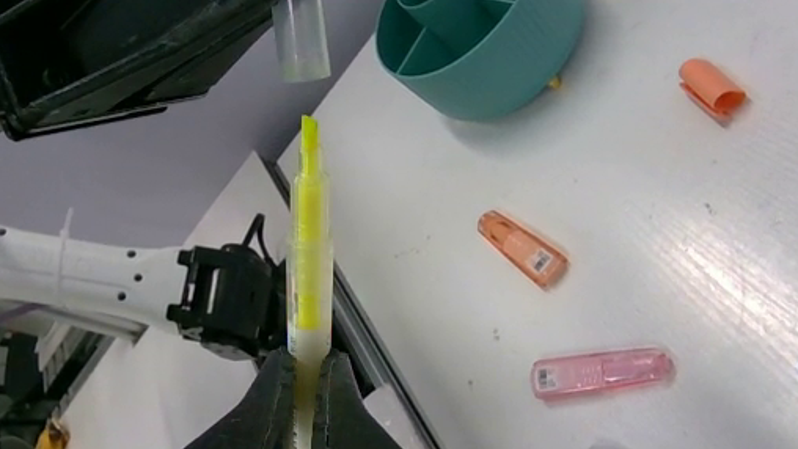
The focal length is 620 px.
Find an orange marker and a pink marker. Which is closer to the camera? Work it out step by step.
Orange marker: pixel (534, 256), depth ~ 43.9 cm
Pink marker: pixel (605, 371), depth ~ 38.1 cm
Comparison: 38.1 < 43.9
Closer: pink marker
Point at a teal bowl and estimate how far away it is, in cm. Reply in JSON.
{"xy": [434, 25], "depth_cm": 46.2}
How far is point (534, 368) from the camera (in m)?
0.414
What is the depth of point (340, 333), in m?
0.568
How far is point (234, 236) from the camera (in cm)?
75.7
